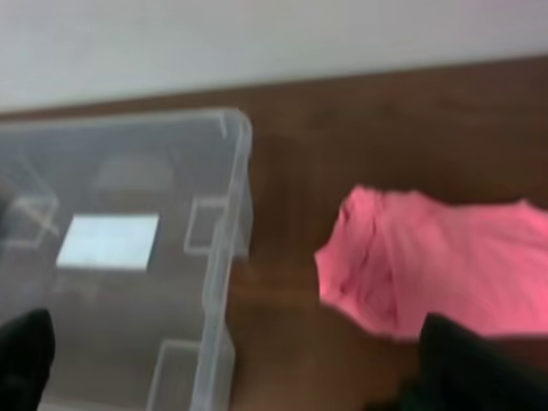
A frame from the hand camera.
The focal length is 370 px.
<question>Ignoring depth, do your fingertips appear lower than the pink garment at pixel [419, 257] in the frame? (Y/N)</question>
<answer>Y</answer>
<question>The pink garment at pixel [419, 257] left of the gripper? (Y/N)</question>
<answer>N</answer>
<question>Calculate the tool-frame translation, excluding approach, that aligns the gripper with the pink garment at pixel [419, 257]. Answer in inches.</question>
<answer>right 6.5, down 4.4</answer>
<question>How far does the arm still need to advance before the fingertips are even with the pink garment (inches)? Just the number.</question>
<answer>8.4</answer>
